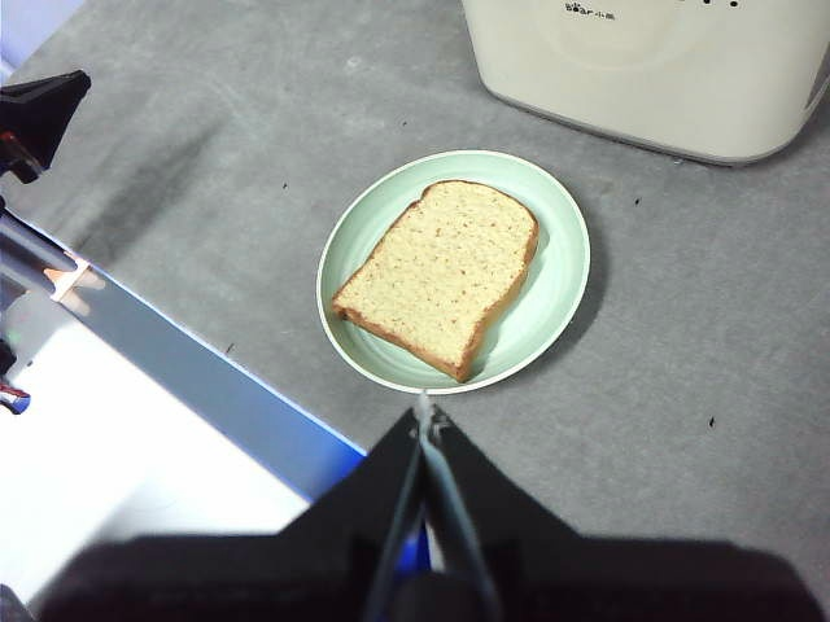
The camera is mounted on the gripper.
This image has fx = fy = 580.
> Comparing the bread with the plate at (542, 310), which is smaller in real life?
bread
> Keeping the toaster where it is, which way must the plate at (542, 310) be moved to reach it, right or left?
right
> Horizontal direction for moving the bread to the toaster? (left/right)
right
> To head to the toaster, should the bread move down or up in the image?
up
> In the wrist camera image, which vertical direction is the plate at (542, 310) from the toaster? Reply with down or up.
down
